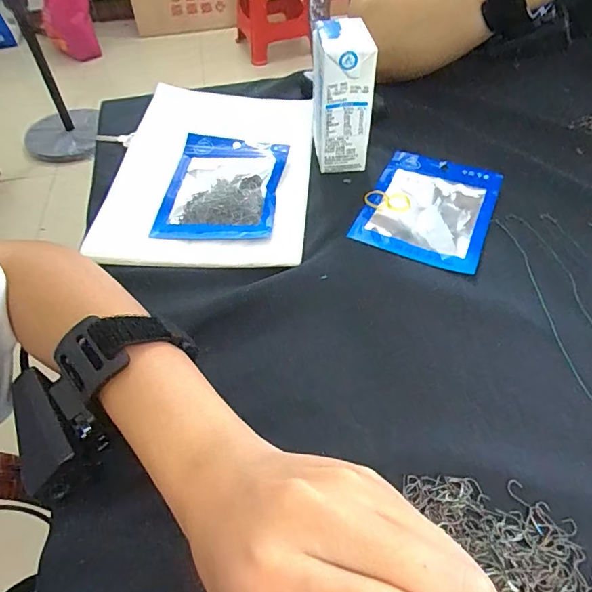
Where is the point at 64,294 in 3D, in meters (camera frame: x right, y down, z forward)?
(-0.139, -0.001, 0.271)

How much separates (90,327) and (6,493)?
0.281 metres

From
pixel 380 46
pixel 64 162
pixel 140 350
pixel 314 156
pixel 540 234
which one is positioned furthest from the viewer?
pixel 64 162

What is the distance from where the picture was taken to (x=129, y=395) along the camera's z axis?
0.678 feet

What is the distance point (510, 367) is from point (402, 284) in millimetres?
88

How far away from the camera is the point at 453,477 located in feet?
0.780

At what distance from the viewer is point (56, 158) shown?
1901mm

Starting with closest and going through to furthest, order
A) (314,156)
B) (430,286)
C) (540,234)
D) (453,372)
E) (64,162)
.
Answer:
(453,372)
(430,286)
(540,234)
(314,156)
(64,162)

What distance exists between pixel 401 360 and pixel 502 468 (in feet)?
0.263

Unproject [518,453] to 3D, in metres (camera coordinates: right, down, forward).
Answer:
(0.120, 0.085, 0.244)

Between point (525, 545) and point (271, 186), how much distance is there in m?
0.307

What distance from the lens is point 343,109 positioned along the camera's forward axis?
36.8cm

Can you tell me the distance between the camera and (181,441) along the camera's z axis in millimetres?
189

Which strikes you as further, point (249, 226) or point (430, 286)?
point (249, 226)

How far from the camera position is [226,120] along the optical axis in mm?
530

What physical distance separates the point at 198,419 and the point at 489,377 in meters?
0.179

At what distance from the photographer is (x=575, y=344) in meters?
0.287

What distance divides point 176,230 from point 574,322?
294mm

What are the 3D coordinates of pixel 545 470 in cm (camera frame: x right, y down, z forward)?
(13.1, 9.2, 23.7)

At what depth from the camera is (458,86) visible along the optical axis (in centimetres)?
45.4

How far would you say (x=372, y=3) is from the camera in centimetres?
44.7

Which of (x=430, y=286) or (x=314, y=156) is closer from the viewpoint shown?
(x=430, y=286)
